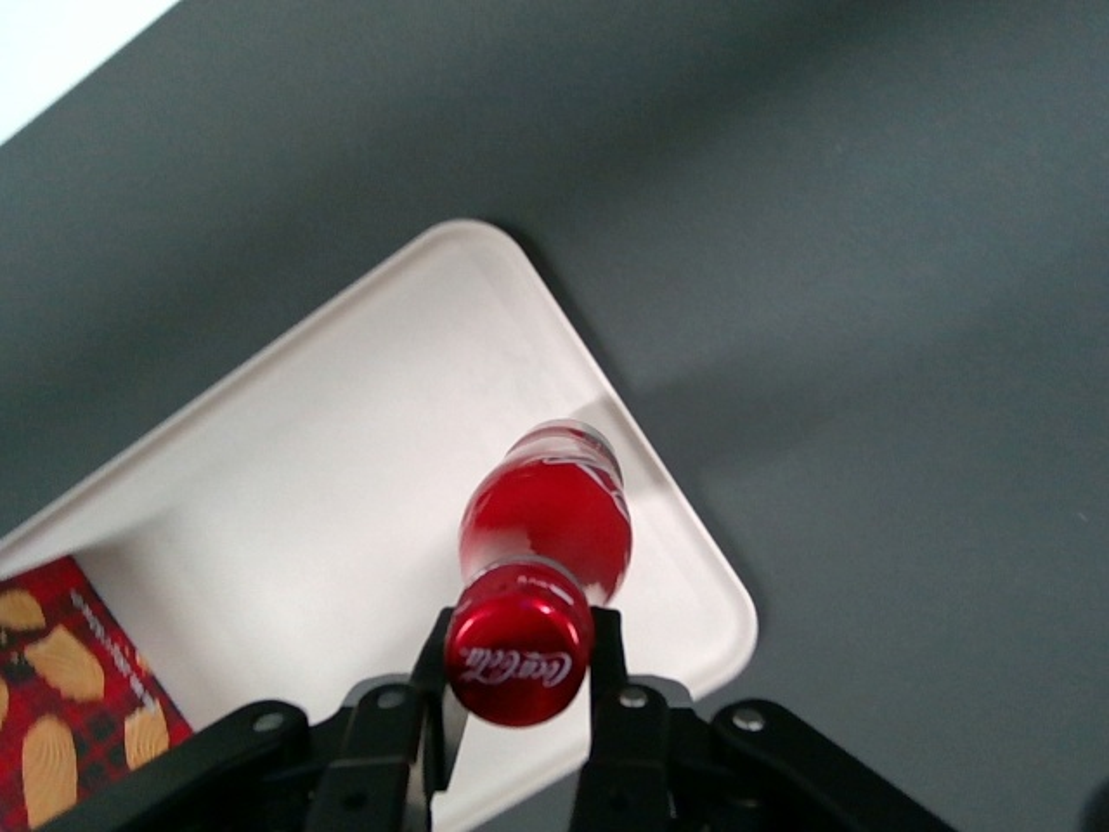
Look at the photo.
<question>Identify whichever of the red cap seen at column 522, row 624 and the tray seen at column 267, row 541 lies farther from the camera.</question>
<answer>the tray</answer>
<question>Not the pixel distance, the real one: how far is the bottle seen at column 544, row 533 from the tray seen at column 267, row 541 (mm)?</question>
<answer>218 mm</answer>
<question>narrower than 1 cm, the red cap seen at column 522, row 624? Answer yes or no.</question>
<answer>no</answer>
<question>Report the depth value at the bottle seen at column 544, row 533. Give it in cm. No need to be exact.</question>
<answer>17 cm</answer>
